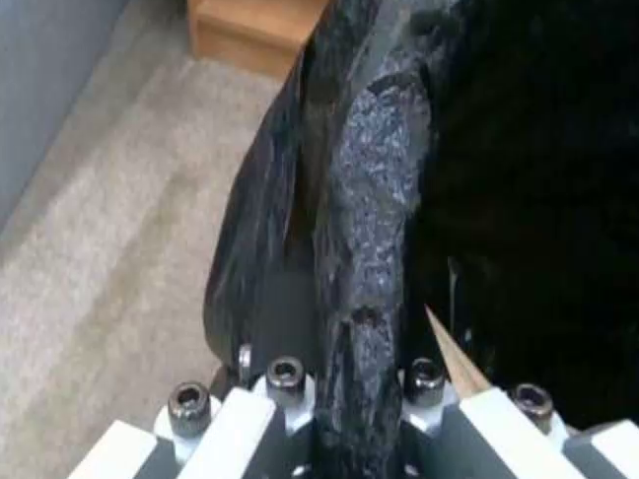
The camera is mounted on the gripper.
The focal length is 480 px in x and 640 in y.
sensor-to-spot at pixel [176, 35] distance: 84.0 cm
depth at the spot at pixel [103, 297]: 54.9 cm
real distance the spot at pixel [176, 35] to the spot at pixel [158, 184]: 28.7 cm
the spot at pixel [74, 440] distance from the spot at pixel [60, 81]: 40.2 cm
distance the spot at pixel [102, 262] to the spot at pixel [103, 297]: 4.1 cm
